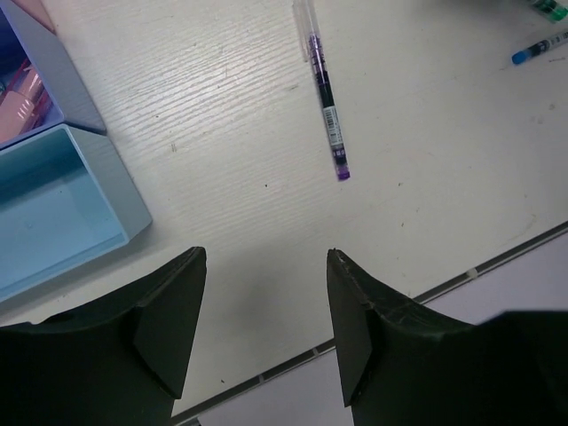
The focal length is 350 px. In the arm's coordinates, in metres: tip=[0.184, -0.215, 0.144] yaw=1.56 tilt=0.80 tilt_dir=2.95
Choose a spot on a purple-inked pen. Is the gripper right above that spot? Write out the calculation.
Purple-inked pen: pixel (312, 43)
Where the gripper would land: (241, 220)
Gap right in the image ≈ 0.056 m
Gap up in the image ≈ 0.138 m
Image right, in the arm's axes = (cos(yaw), sin(yaw)) = (cos(1.56), sin(1.56)) = (0.011, 1.000)
Image up, in the arm's axes = (-sin(yaw), cos(yaw)) = (-1.000, 0.011)
Move = gap right × image right + gap up × image up = 0.056 × (0.011, 1.000) + 0.138 × (-1.000, 0.011) = (-0.137, 0.058) m
Goal = tip + move = (0.184, -0.215) + (-0.137, 0.058) = (0.047, -0.157) m
Distance to move = √((-0.137)² + 0.058²) = 0.149 m
Lined up (within 0.02 m)? 0.149 ≥ 0.02, so no
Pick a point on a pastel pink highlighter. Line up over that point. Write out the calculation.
Pastel pink highlighter: pixel (19, 106)
Where the gripper would land: (241, 220)
Gap right in the image ≈ -0.151 m
Gap up in the image ≈ 0.082 m
Image right, in the arm's axes = (cos(yaw), sin(yaw)) = (cos(1.56), sin(1.56)) = (0.011, 1.000)
Image up, in the arm's axes = (-sin(yaw), cos(yaw)) = (-1.000, 0.011)
Move = gap right × image right + gap up × image up = -0.151 × (0.011, 1.000) + 0.082 × (-1.000, 0.011) = (-0.084, -0.150) m
Goal = tip + move = (0.184, -0.215) + (-0.084, -0.150) = (0.100, -0.365) m
Distance to move = √((-0.084)² + (-0.150)²) = 0.172 m
Lined up before the move (within 0.02 m)? 0.172 ≥ 0.02, so no
